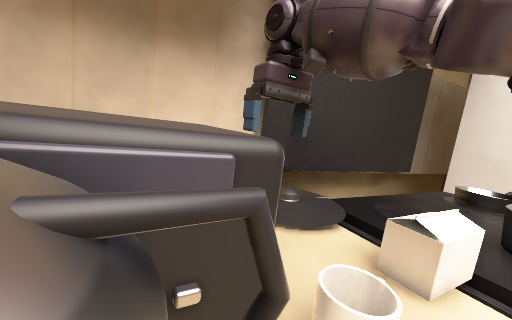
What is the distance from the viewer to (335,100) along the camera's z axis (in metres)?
1.10

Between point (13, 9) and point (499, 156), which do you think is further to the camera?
point (499, 156)

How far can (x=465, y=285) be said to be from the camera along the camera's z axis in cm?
44.1

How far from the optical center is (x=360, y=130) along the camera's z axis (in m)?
1.23

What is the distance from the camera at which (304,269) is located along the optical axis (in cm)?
39.2

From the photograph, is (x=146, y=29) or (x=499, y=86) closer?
(x=146, y=29)

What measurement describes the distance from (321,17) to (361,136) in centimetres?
108.1

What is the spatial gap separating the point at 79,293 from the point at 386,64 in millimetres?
318

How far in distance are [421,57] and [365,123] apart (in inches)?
42.81

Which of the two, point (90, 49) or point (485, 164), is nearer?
point (90, 49)

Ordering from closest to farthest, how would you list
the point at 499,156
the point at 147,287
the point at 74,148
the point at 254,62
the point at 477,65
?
the point at 147,287 < the point at 74,148 < the point at 477,65 < the point at 254,62 < the point at 499,156

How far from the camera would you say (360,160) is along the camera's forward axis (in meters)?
1.28

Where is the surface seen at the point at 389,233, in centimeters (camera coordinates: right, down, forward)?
(23.5, 12.9, 40.5)

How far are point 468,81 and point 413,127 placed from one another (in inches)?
54.41

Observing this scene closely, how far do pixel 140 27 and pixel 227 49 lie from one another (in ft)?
1.01

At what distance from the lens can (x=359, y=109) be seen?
119.7 centimetres

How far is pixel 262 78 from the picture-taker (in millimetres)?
375

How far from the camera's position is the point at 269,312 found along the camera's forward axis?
0.09 m

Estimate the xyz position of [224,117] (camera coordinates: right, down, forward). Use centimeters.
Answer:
(-13.1, -17.7, 95.7)

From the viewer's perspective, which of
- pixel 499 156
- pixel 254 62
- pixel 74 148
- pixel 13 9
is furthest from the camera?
pixel 499 156

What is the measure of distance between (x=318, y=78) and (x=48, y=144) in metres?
1.05

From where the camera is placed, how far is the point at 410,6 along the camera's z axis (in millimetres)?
233

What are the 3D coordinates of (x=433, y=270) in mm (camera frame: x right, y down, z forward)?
(267, 166, 346)
